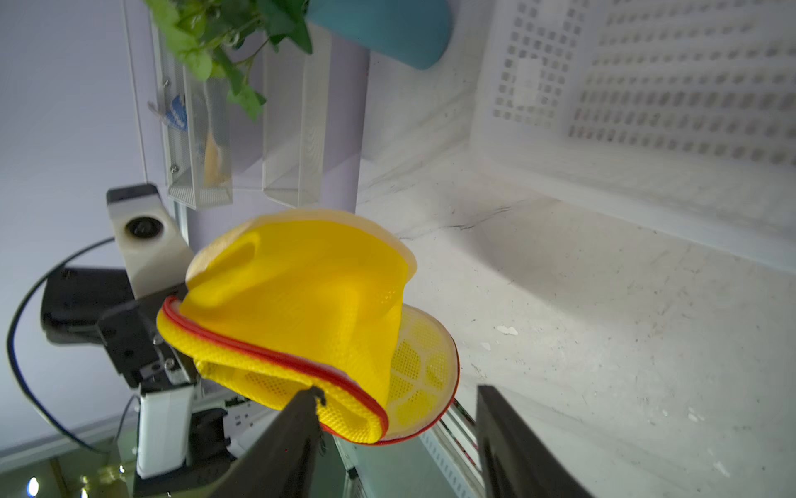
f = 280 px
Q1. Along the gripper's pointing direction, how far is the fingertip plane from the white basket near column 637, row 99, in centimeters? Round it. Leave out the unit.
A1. 22

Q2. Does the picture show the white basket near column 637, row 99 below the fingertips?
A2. no

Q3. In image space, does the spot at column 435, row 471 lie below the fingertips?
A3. yes

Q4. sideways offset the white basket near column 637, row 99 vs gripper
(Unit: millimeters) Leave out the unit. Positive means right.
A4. 221

